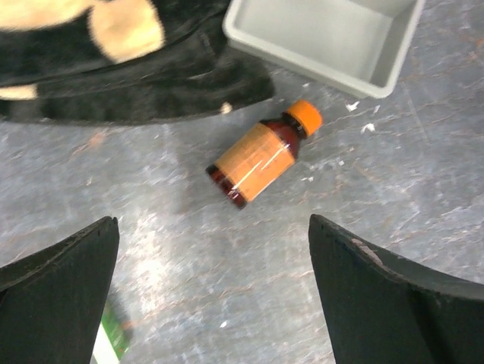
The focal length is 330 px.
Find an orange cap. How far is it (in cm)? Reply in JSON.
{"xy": [302, 110], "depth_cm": 25.9}
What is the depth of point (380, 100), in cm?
29.6
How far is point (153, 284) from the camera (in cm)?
29.3
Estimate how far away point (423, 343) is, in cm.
6.7
